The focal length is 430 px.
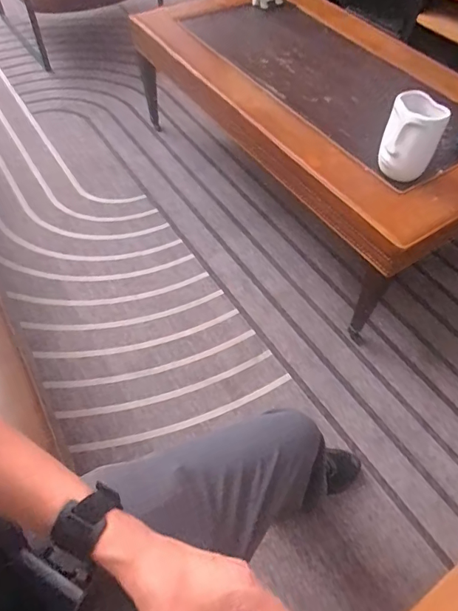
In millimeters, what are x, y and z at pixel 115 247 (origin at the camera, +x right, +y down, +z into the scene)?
(-418, -215, 1600)

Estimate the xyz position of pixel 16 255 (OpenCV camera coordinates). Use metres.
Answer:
(-0.758, -0.179, 1.549)

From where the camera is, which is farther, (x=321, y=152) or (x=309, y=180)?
(x=309, y=180)

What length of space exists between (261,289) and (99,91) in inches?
61.88

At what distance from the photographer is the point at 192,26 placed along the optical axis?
184.4 centimetres

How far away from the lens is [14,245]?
1577mm

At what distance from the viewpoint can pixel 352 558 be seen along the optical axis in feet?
3.372

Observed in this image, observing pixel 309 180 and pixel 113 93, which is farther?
pixel 113 93

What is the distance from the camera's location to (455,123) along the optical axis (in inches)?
49.63

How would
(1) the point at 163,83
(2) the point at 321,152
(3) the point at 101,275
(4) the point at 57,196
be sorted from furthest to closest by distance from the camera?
1. (1) the point at 163,83
2. (4) the point at 57,196
3. (3) the point at 101,275
4. (2) the point at 321,152

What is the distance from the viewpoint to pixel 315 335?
138.9 centimetres

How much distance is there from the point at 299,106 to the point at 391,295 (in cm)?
69.1

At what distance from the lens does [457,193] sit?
1.060 meters

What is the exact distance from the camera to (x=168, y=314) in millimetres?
1441

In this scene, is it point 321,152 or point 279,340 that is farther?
point 279,340

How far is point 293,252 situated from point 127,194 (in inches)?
28.18

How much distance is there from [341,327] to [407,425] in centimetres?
35.4

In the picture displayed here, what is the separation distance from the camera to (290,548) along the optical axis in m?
1.039

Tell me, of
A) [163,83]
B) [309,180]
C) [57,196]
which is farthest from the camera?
[163,83]

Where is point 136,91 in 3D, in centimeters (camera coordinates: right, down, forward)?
(-47.5, -109.3, 222.3)

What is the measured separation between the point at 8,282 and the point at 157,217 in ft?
1.910

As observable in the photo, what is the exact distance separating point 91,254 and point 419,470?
1262 mm

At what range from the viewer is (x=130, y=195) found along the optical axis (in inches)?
69.60
